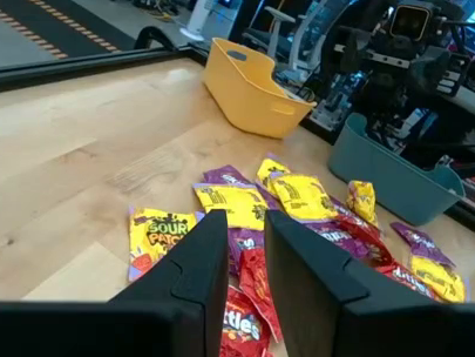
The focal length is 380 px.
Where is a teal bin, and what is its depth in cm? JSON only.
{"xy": [415, 195], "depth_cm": 55.3}
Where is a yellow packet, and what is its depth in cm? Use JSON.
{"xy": [236, 199], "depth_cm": 40.6}
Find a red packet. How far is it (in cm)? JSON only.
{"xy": [253, 277], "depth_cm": 31.6}
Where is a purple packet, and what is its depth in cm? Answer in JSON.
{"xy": [423, 248], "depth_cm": 51.9}
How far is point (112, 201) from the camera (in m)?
0.346
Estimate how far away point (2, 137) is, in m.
0.350
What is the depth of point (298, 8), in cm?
311.8
